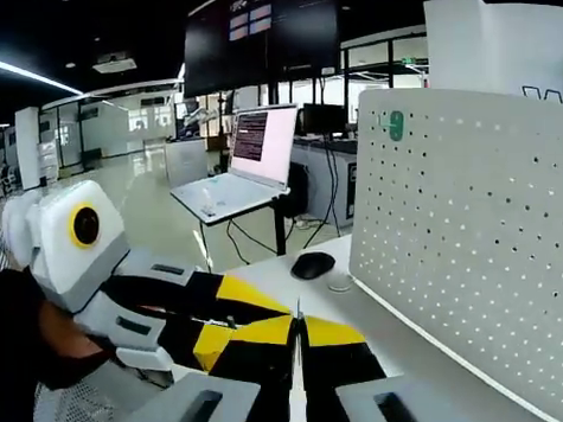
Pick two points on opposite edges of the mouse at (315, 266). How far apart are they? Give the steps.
Real size ≈ 8.9 cm
Edge pixels: (293, 266), (333, 266)
Apparent size = 333 − 293 = 40 px
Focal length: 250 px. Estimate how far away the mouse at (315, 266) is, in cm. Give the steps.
Distance = focal length × real size ÷ apparent size = 250 × 8.9 ÷ 40 = 55.6 cm
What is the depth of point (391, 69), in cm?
347.3
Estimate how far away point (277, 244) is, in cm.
92.4
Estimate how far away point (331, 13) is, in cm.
43.9
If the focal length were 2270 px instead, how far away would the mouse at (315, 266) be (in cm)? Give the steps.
Distance = focal length × real size ÷ apparent size = 2270 × 8.9 ÷ 40 = 505.1 cm
